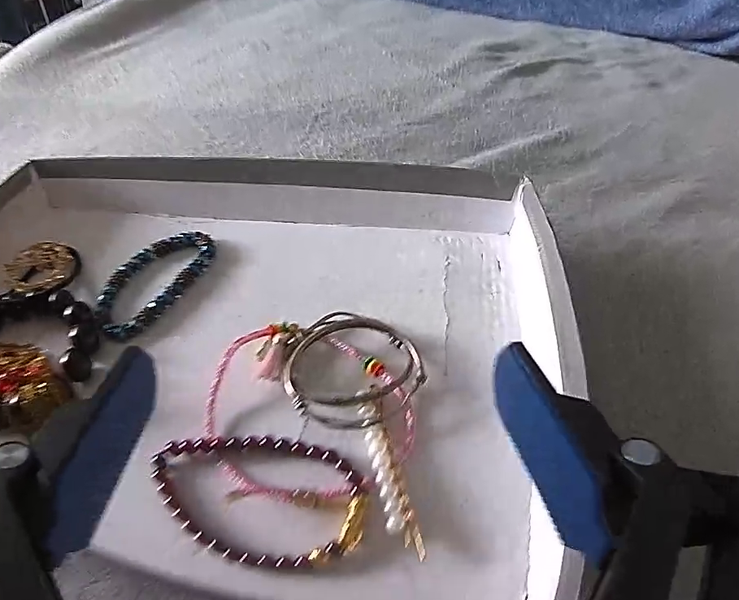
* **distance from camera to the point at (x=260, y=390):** 186 millimeters.
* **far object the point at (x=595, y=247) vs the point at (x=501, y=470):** The point at (x=595, y=247).
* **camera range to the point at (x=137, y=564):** 135 millimeters.
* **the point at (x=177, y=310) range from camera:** 215 millimeters.
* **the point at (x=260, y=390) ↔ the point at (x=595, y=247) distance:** 185 millimeters.
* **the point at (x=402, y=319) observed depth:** 211 millimeters.
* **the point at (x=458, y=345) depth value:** 200 millimeters.
